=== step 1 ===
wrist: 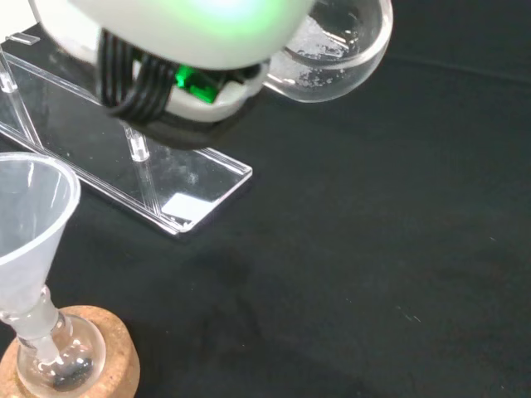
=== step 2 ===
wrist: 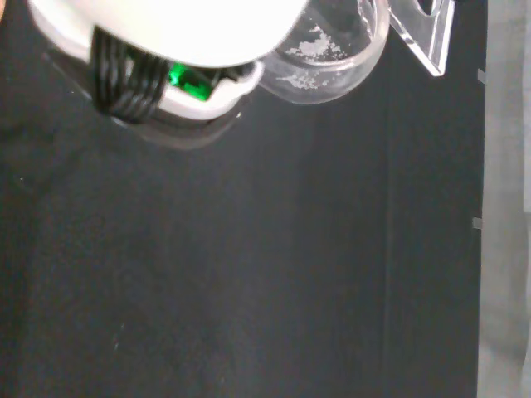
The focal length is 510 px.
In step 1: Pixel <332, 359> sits 33 centimetres from the camera.
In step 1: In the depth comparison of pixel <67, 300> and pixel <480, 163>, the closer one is pixel <67, 300>.
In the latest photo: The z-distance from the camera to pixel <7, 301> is 28 centimetres.
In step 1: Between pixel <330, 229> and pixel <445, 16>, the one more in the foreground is pixel <330, 229>.
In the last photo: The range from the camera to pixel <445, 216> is 71 centimetres.
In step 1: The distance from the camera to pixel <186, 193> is 44 centimetres.
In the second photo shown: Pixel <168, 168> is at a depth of 36 centimetres.
